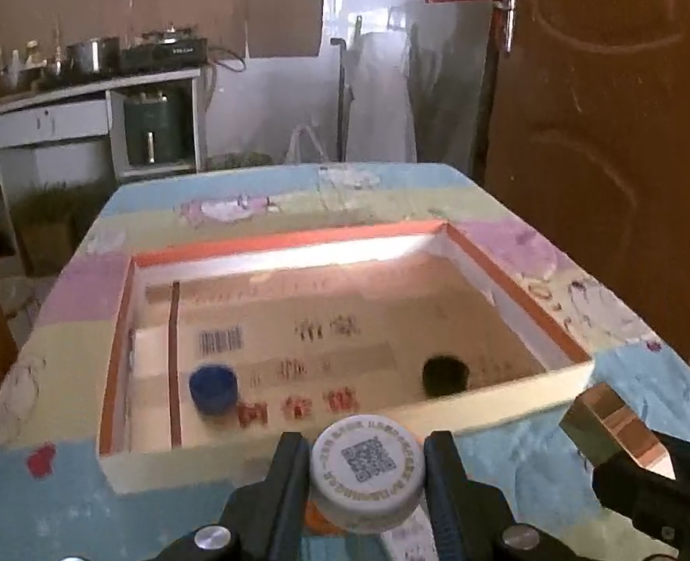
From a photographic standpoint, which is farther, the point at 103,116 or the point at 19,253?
the point at 19,253

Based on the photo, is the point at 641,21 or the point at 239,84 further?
the point at 239,84

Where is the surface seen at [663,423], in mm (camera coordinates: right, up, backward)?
(219, -95, -267)

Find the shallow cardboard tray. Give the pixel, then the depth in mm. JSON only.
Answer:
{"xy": [156, 464], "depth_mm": 214}

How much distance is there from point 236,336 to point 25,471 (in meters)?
0.174

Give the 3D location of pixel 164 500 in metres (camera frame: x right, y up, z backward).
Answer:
(-0.096, -0.112, -0.219)

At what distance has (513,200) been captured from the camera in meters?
1.142

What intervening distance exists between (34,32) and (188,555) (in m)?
2.451

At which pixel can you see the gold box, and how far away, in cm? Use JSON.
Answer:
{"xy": [609, 426], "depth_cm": 14.1}

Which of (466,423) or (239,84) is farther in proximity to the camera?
(239,84)

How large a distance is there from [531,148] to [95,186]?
1.738 m

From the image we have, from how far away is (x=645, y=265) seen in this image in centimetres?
67.6

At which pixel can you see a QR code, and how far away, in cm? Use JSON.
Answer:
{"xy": [367, 470], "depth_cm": 11.0}

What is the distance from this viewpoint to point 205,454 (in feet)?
0.718

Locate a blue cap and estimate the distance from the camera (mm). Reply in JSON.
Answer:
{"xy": [213, 390], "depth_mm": 273}

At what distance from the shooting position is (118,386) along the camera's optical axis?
27.0cm

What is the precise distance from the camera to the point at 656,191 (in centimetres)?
63.4

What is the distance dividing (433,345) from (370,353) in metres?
0.047

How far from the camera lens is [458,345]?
0.338 m

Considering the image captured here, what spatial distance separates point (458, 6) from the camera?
1.643 metres

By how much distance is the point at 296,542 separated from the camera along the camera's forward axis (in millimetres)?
86
